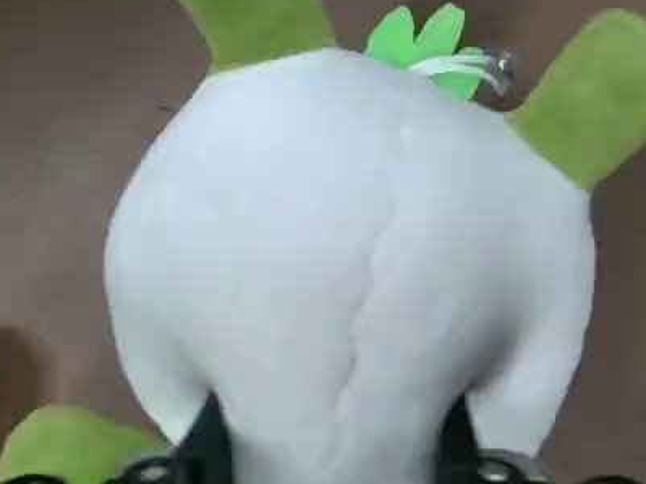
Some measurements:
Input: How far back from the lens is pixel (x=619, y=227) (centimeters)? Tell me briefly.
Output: The camera sees pixel (x=619, y=227) at a depth of 21.2 centimeters.
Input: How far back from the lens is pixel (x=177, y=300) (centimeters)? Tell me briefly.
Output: The camera sees pixel (x=177, y=300) at a depth of 13.2 centimeters.
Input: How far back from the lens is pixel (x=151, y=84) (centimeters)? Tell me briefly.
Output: The camera sees pixel (x=151, y=84) at a depth of 22.6 centimeters.
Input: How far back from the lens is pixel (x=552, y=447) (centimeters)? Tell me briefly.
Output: The camera sees pixel (x=552, y=447) at a depth of 21.4 centimeters.
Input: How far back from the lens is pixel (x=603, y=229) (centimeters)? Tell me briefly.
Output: The camera sees pixel (x=603, y=229) at a depth of 21.3 centimeters.
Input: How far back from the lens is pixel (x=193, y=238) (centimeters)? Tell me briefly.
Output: The camera sees pixel (x=193, y=238) at a depth of 12.9 centimeters.
